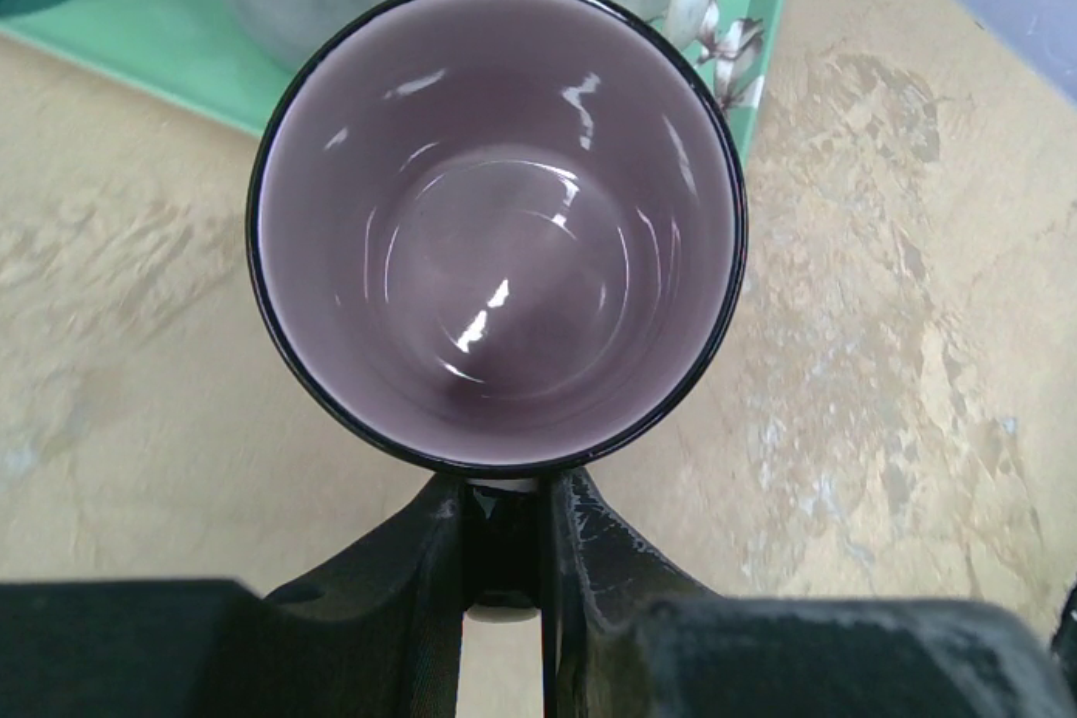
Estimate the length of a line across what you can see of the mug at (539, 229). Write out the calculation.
True size: about 8.7 cm
Opposite edges: (246, 229), (745, 229)
Apparent size = 745 - 246 = 499 px
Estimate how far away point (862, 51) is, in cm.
35.6
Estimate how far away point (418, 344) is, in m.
0.146
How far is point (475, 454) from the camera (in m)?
0.118
